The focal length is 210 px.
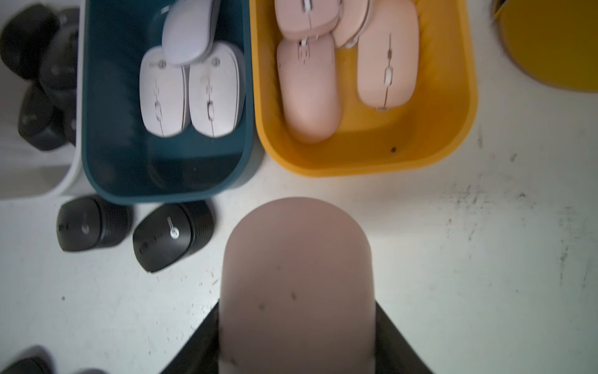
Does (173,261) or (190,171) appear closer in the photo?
(173,261)

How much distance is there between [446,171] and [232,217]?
0.751ft

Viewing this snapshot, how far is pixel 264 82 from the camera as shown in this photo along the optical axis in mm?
182

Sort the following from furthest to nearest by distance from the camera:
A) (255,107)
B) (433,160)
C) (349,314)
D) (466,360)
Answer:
(466,360)
(255,107)
(433,160)
(349,314)

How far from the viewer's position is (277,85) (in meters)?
0.213

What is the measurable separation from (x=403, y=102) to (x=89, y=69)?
306mm

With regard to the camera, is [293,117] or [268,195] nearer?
[293,117]

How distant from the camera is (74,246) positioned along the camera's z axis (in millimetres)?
234

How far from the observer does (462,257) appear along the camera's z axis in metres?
0.201

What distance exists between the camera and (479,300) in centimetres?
19.6

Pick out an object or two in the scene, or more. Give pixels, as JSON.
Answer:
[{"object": "pink mouse", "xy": [297, 285]}, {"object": "yellow box", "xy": [355, 165]}]

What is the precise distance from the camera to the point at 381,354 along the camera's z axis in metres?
0.069

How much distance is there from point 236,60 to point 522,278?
339 millimetres

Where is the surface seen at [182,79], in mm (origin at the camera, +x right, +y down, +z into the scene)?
(-124, -106, 227)

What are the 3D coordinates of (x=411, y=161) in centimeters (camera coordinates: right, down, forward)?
(8.3, -1.6, 15.2)

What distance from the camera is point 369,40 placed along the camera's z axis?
20.0 cm

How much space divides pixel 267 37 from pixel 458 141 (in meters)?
0.181

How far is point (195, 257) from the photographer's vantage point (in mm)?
239
